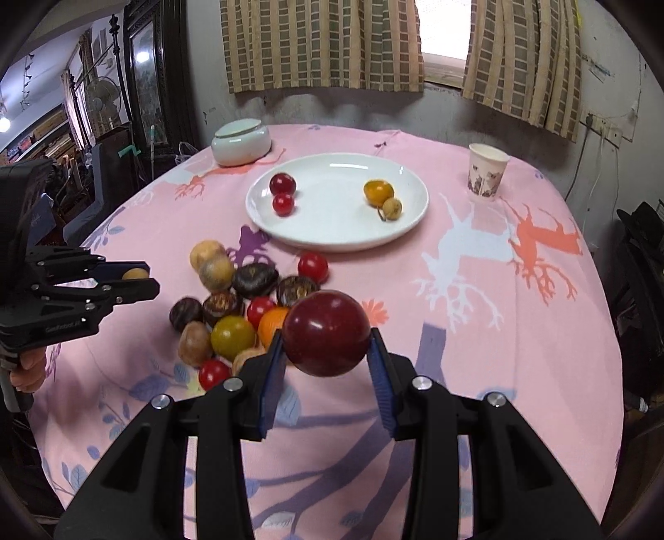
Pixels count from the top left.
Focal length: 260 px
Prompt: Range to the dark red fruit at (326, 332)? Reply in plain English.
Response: From the viewpoint of this photo, the dark red fruit at (326, 332) is 9.5cm away.

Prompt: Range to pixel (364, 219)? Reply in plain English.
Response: From the viewpoint of this photo, pixel (364, 219) is 33.2cm away.

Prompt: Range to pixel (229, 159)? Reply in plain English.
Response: From the viewpoint of this photo, pixel (229, 159) is 48.5cm away.

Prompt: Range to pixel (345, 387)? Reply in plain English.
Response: From the viewpoint of this photo, pixel (345, 387) is 19.2cm away.

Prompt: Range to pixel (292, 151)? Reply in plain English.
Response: From the viewpoint of this photo, pixel (292, 151) is 50.5cm away.

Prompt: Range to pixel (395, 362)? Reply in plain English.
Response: From the viewpoint of this photo, pixel (395, 362) is 8.8cm away.

